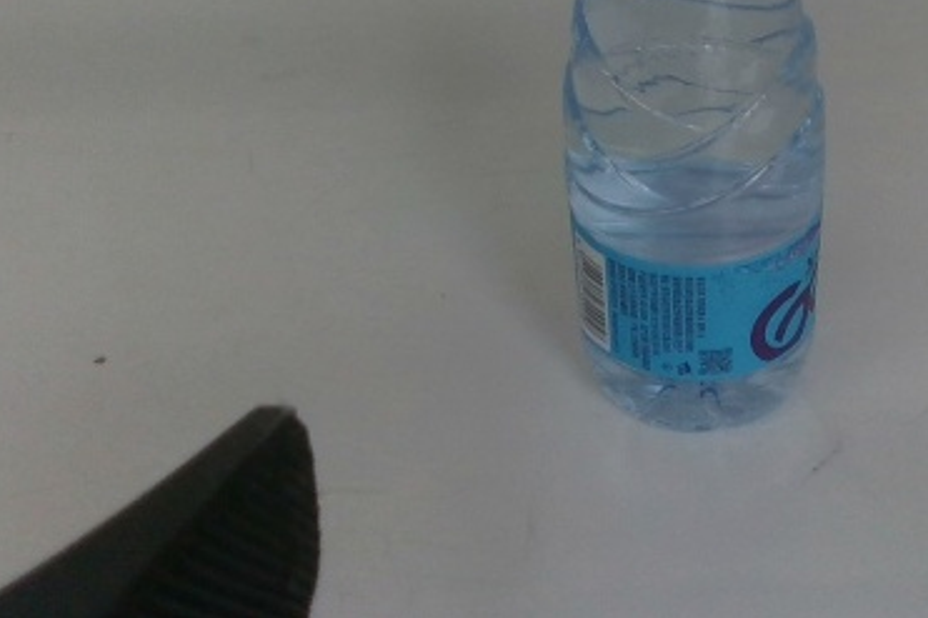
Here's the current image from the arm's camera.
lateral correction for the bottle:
right
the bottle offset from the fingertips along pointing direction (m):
0.14
